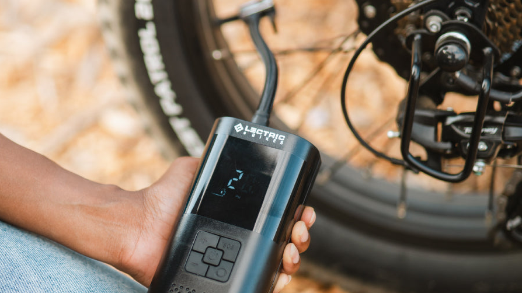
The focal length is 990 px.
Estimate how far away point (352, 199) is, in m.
0.86
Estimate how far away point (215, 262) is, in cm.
64.0
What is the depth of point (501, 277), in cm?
81.8
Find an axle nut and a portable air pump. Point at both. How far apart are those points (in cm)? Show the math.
Axle nut: at (452, 51), depth: about 67.1 cm
Portable air pump: at (225, 243), depth: about 64.3 cm
Difference across the image: about 20.1 cm
Depth difference = 67.1 - 64.3 = 2.8 cm
Straight-line distance = sqrt(difference across the image^2 + depth difference^2) = sqrt(20.1^2 + 2.8^2) = 20.3 cm
